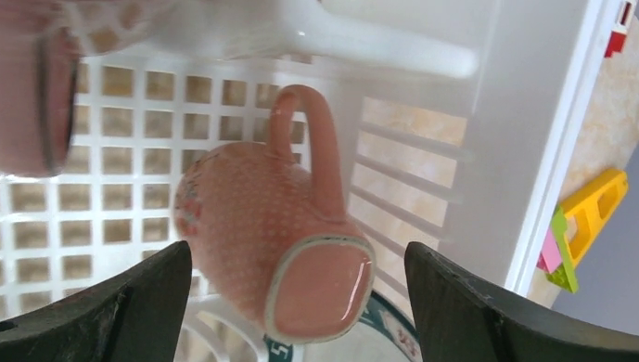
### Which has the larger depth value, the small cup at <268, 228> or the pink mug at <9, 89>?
the small cup

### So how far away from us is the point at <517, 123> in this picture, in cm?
about 16.3 cm

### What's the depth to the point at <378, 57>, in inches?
about 6.1 in

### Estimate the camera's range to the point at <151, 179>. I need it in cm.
about 21.6 cm

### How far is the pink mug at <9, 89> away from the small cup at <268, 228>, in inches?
about 3.6 in

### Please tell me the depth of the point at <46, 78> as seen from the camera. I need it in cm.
about 9.0 cm

